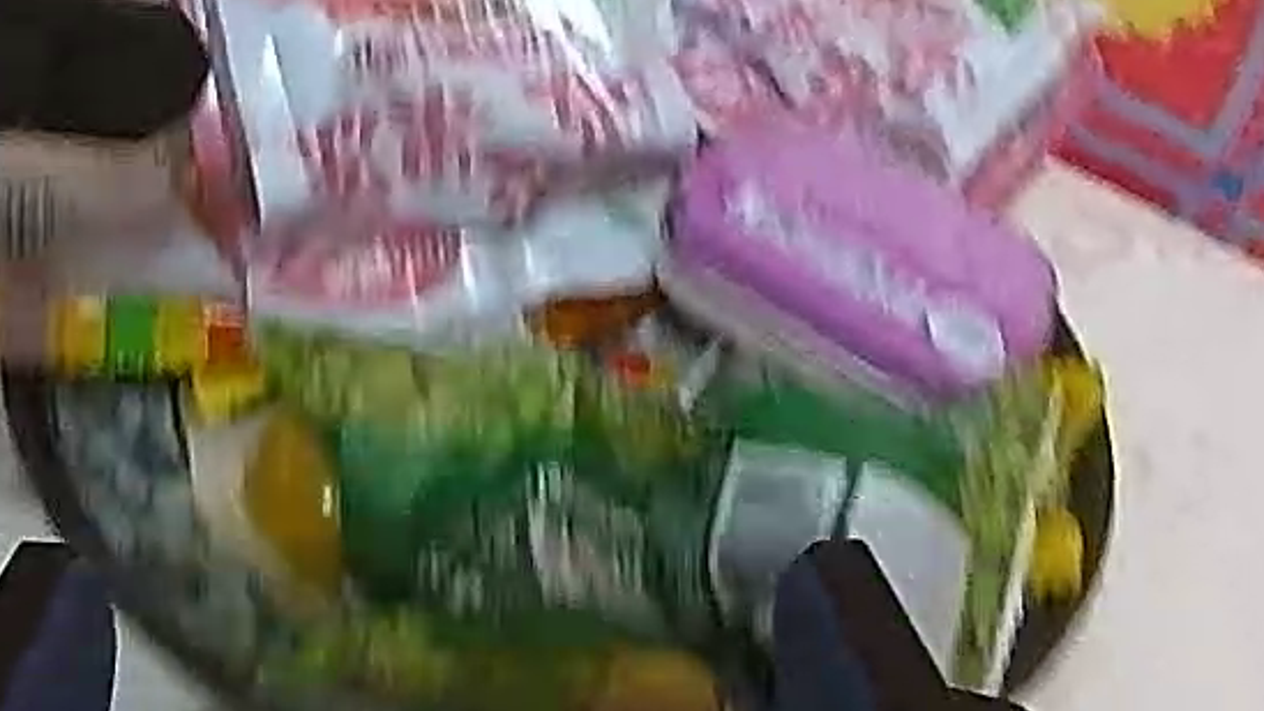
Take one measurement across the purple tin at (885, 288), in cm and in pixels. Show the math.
Actual span ≈ 5.6 cm
Opposite edges: (678, 176), (1021, 361)
Span in the image = √((1021 − 678)² + (361 − 176)²) = 390 px
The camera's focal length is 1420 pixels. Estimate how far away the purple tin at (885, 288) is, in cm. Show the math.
Depth = focal length × actual span ÷ span in the image = 1420 × 5.6 ÷ 390 = 20.4 cm
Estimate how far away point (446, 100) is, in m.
0.199
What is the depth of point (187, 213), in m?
0.200
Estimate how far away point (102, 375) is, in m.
0.199
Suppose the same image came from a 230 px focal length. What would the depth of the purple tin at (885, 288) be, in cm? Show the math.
Depth = focal length × actual span ÷ span in the image = 230 × 5.6 ÷ 390 = 3.3 cm
